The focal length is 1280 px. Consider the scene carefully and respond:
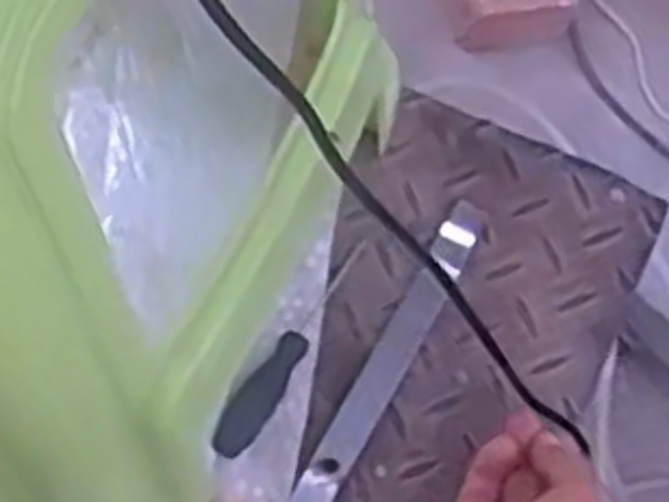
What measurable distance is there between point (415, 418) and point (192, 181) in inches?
7.25

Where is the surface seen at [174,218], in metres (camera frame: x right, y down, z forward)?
(-0.092, -0.019, 0.727)

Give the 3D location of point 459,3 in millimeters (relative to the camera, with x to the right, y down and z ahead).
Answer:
(114, -227, 1183)

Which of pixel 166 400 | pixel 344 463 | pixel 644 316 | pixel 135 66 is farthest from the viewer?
pixel 644 316

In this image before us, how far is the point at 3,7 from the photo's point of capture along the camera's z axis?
0.32 m

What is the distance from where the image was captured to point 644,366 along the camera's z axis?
4.601 ft

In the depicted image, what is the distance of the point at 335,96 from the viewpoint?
1.995ft

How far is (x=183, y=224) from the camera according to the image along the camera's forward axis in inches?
28.64

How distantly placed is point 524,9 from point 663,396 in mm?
460

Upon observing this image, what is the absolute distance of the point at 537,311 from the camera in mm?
722

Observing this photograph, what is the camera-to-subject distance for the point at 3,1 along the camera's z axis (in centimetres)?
31.6

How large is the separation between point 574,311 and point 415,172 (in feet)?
0.39

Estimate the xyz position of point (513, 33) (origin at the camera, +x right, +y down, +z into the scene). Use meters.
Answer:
(0.168, -0.205, 1.218)

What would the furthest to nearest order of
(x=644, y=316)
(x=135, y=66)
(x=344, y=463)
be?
(x=644, y=316) > (x=135, y=66) > (x=344, y=463)

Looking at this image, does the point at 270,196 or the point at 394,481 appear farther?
the point at 394,481

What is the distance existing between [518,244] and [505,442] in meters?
0.14

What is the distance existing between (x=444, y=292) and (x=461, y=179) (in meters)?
0.07

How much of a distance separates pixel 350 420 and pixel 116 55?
0.844 ft

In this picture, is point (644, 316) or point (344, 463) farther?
point (644, 316)

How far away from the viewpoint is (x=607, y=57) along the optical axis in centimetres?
128.5

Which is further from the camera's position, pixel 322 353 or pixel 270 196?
pixel 322 353

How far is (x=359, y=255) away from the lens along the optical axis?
73.1 cm

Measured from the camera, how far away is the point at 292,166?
569 mm
